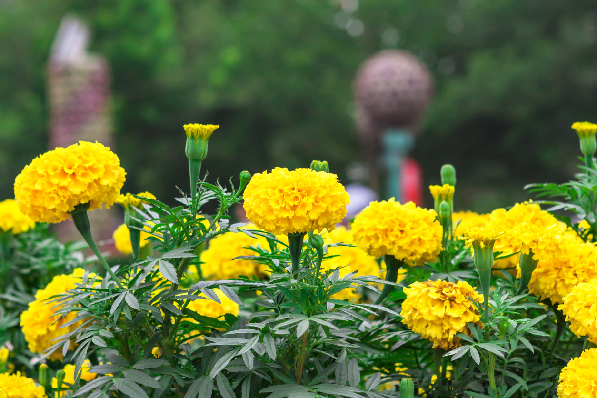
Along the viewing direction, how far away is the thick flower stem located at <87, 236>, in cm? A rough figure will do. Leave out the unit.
62

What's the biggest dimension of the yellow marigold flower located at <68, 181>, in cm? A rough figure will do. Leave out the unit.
8

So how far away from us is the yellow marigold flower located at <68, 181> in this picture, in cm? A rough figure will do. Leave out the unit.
60

